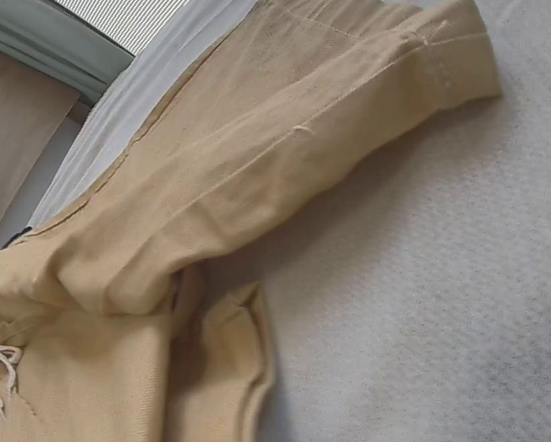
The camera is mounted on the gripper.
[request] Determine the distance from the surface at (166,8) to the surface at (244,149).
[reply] 124.4 centimetres
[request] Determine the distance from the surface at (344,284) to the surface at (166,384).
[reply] 6.0 centimetres
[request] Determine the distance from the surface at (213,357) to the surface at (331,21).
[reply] 16.2 centimetres
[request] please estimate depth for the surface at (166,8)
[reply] 107.8 centimetres
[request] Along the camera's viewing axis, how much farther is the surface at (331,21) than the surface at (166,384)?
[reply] 7.6 centimetres
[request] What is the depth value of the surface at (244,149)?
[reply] 9.9 centimetres
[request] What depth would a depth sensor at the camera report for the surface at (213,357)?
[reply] 10.0 centimetres
